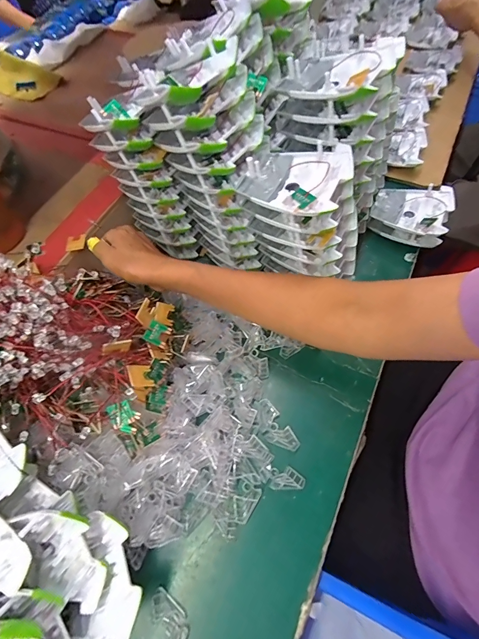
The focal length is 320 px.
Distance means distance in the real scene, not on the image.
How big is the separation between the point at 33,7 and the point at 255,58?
1559 millimetres

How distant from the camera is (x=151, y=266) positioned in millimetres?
364

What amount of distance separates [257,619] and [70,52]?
40.16 inches

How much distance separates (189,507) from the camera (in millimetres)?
361

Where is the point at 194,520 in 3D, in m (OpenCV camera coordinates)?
(-0.049, 0.220, 0.354)

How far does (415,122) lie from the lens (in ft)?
2.040

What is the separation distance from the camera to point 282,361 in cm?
43.3

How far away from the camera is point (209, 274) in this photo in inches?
14.02

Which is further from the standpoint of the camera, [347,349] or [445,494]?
[445,494]

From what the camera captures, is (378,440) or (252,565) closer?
(252,565)

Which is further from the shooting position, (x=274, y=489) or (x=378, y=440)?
(x=378, y=440)

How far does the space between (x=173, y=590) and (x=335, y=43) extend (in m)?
1.093

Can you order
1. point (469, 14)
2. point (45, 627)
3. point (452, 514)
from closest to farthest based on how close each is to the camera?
point (45, 627), point (452, 514), point (469, 14)

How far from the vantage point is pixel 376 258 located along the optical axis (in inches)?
19.93

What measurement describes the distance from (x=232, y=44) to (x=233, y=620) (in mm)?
562

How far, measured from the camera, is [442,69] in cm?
69.1

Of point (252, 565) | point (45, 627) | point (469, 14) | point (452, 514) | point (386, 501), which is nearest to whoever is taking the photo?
point (45, 627)

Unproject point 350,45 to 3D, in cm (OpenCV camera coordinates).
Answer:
(26.6, -65.7, 77.6)

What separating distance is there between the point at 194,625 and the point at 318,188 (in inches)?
17.71

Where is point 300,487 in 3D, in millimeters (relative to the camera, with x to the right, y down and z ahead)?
(69, 188, 362)

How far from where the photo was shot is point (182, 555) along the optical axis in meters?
0.343

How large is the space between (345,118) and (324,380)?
29.6 centimetres

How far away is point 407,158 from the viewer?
0.576 metres
